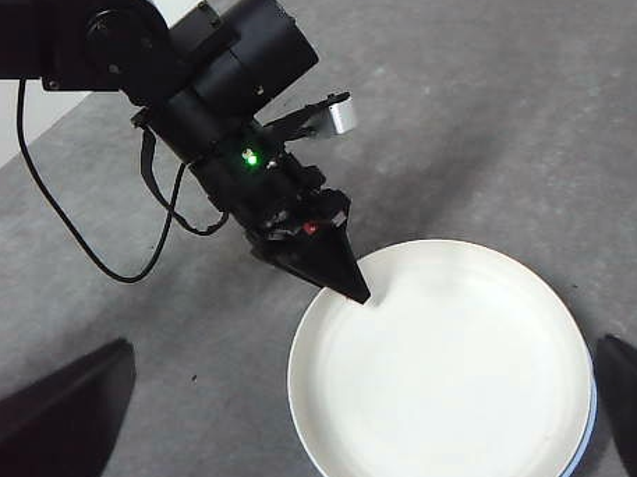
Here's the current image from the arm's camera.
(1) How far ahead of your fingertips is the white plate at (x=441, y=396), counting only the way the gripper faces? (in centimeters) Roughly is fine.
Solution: 26 cm.
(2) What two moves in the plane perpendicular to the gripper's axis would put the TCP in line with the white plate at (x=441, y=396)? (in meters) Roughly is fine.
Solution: Right: 0.05 m, then down: 0.22 m.
